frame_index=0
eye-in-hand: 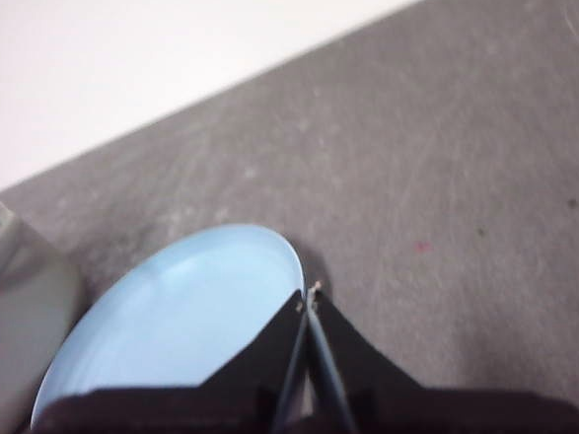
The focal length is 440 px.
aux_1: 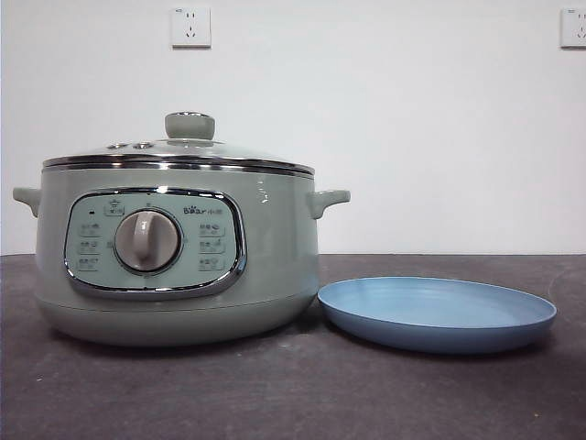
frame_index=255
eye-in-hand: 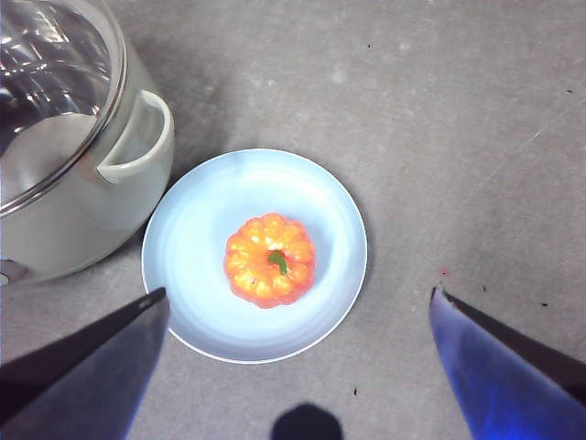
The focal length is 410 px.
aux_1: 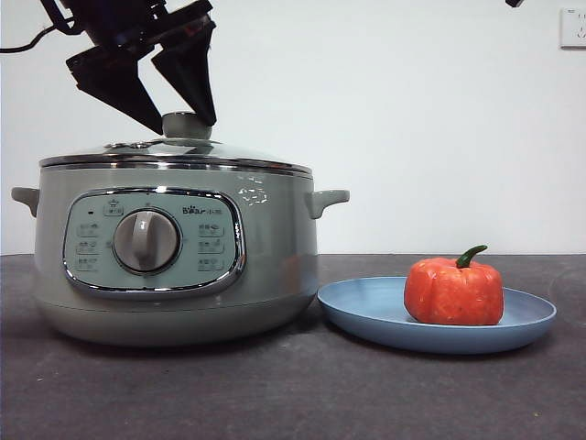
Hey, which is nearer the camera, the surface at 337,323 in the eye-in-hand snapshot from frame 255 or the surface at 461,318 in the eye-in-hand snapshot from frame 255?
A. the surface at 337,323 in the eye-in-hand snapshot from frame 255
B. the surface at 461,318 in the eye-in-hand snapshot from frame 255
B
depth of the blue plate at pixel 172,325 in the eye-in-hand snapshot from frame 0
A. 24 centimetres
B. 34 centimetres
B
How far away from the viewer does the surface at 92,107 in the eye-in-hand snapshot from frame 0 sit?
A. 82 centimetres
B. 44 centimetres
A
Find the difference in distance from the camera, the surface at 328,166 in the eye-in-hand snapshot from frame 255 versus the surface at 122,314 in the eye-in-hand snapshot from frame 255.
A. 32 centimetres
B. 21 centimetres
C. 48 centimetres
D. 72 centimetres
A
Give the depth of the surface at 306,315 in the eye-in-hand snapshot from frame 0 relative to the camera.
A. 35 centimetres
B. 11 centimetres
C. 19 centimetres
B
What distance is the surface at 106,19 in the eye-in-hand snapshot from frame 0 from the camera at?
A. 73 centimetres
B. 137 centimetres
A
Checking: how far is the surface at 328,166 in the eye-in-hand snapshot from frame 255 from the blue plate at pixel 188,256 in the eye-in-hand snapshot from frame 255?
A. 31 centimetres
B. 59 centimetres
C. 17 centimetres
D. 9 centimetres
C
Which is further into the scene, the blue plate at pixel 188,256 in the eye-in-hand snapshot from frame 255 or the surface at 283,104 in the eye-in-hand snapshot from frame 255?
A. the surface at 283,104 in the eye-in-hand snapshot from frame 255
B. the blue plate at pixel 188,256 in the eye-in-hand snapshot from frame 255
A
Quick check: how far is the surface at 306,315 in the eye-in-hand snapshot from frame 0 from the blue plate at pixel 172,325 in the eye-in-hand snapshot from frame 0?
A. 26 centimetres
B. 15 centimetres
A
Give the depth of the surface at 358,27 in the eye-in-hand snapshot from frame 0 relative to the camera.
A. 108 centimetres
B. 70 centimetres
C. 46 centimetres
B
